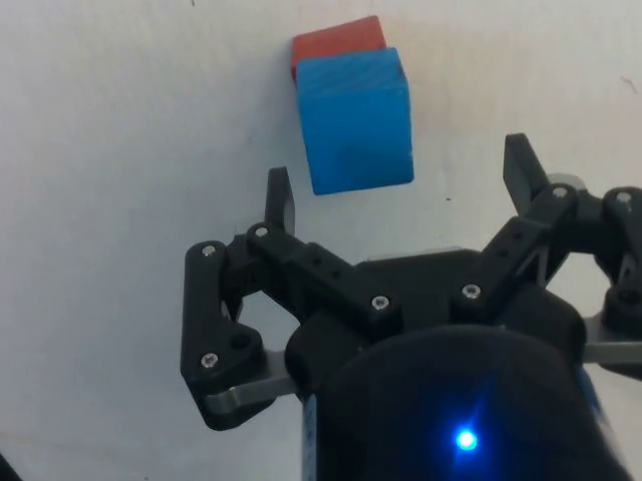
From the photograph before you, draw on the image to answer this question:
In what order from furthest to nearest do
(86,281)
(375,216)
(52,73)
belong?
(86,281), (375,216), (52,73)

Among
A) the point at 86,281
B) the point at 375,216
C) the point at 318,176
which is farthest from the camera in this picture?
the point at 86,281

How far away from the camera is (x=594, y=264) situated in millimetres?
442

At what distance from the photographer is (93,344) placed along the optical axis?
484 millimetres

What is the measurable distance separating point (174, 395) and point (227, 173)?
0.224 metres

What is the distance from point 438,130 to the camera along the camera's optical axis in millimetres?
378

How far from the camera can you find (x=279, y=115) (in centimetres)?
37.0

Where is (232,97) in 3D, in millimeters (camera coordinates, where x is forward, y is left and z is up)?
(363, 54, 91)

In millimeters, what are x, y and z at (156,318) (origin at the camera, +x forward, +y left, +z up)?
(468, 127, -51)

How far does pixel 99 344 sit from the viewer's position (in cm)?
48.4

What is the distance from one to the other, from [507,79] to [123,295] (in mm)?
303

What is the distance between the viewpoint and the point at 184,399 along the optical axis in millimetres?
524

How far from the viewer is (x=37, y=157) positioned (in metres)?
0.385

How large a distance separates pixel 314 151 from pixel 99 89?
158 millimetres

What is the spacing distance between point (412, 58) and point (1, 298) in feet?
1.111

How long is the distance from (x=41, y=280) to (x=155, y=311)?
3.26 inches

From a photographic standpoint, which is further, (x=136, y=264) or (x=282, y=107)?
(x=136, y=264)

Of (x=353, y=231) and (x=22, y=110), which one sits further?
(x=353, y=231)

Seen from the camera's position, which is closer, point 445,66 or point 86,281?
point 445,66

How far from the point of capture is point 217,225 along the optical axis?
0.418 m

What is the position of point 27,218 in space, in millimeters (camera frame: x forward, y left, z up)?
(412, 198, 22)

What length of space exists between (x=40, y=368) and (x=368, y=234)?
291 millimetres

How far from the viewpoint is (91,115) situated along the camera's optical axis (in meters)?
0.369
